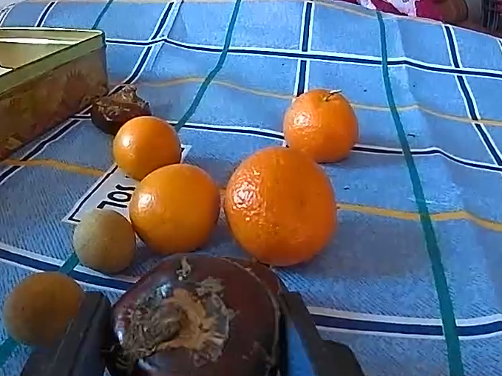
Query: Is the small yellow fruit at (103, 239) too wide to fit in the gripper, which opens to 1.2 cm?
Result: yes
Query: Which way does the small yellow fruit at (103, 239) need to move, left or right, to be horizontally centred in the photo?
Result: right
